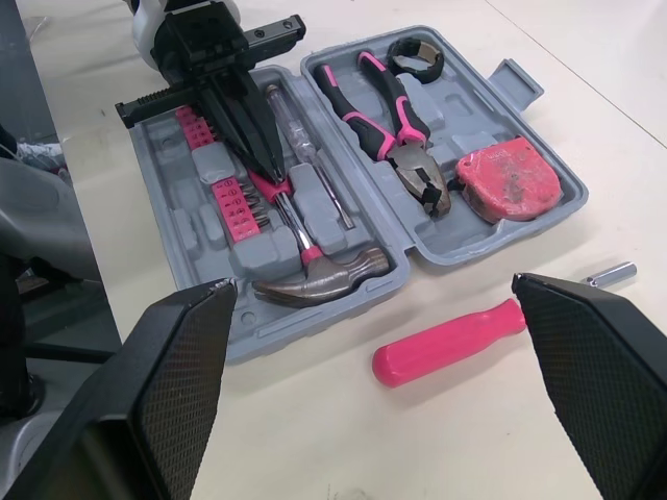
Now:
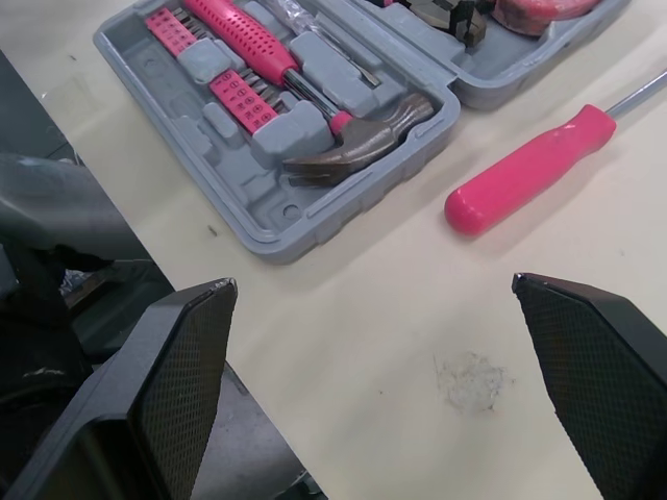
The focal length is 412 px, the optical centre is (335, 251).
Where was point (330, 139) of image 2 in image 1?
[299, 265]
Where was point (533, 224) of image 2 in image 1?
[443, 387]
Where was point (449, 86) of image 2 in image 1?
[406, 251]
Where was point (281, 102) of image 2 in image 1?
[268, 219]
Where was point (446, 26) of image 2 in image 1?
[419, 195]
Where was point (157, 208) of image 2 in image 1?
[135, 280]
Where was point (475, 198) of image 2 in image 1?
[398, 358]
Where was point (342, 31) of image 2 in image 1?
[335, 171]
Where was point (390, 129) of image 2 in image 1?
[348, 274]
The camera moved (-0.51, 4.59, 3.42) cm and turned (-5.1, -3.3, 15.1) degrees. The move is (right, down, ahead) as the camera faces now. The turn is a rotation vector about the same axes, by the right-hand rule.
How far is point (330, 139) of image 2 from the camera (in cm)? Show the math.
Match in image 1: (299, 265)
Lens distortion: small
Without the rotation = (299, 265) rotated by (5.1, 3.3, -15.1) degrees = (323, 234)
Shift in y = 234 - 139 = 95 px
Pixels from centre = 234 - 251 = -17 px
Depth = (focal length * move down - pixels from centre * move ahead) / shift = (412 * 4.59 - (-17) * 3.42) / 95 = (1891.08 - (-58.14)) / 95 = 1949.22 / 95 = 20.5 cm
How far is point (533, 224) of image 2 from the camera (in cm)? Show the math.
Match in image 1: (443, 387)
Lens distortion: small
Without the rotation = (443, 387) rotated by (5.1, 3.3, -15.1) degrees = (493, 314)
Shift in y = 314 - 224 = 90 px
Pixels from centre = 314 - 251 = 63 px
Depth = (focal length * move down - pixels from centre * move ahead) / shift = (412 * 4.59 - 63 * 3.42) / 90 = (1891.08 - 215.46) / 90 = 1675.62 / 90 = 18.6 cm
